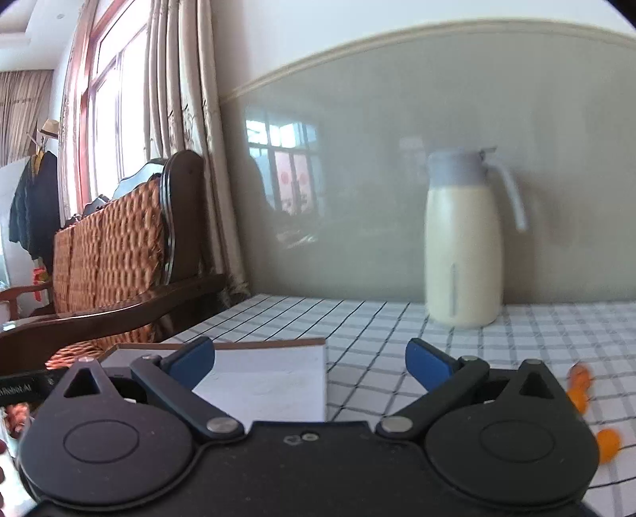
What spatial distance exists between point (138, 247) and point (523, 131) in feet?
3.02

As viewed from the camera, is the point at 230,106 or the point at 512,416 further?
the point at 230,106

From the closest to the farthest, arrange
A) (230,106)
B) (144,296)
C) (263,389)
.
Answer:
(263,389) → (144,296) → (230,106)

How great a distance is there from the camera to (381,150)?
544 millimetres

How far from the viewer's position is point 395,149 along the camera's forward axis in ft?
1.73

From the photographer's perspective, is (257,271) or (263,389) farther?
(257,271)

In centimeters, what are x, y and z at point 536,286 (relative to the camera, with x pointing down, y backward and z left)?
(2.9, -44.2, -42.2)

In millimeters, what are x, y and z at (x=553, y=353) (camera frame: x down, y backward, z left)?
(109, -282, -315)

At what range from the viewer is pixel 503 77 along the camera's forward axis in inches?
14.91

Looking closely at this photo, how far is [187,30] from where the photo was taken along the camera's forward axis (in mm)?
614

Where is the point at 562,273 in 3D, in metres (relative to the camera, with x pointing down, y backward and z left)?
(0.004, -0.409, -0.468)

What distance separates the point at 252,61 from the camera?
0.66 metres

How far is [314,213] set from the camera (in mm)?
652

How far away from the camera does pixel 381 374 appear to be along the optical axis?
0.34 m

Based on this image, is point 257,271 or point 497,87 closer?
point 497,87

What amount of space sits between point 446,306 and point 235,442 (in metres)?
0.42

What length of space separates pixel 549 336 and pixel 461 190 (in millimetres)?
253

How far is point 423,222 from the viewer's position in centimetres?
53.7

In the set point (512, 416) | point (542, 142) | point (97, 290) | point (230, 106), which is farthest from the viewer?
point (97, 290)

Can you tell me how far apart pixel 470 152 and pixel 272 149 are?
18.15 inches

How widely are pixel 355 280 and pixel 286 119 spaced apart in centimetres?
40.7

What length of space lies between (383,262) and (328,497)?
1.896ft

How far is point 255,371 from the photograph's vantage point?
37.1cm
